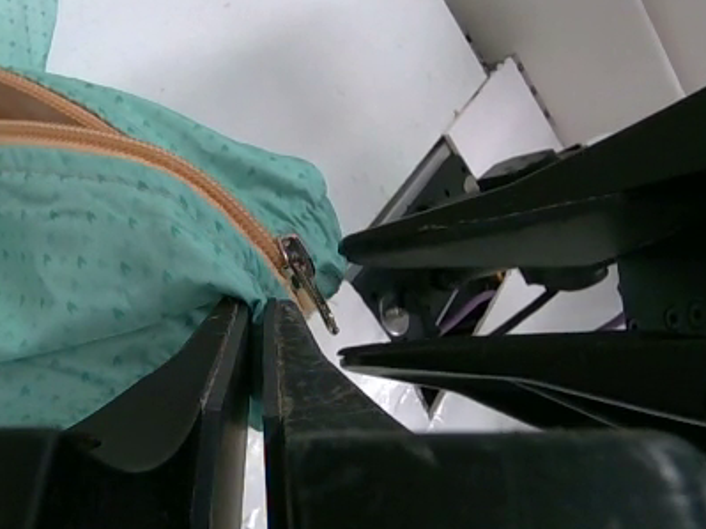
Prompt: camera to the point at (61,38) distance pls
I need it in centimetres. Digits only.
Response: 34.1

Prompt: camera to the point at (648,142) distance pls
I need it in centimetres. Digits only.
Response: 14.2

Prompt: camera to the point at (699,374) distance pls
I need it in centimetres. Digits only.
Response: 12.9

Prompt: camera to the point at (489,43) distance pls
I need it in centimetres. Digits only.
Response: 72.9

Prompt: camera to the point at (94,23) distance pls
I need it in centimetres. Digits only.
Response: 35.9

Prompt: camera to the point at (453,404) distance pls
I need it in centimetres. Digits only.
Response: 51.8

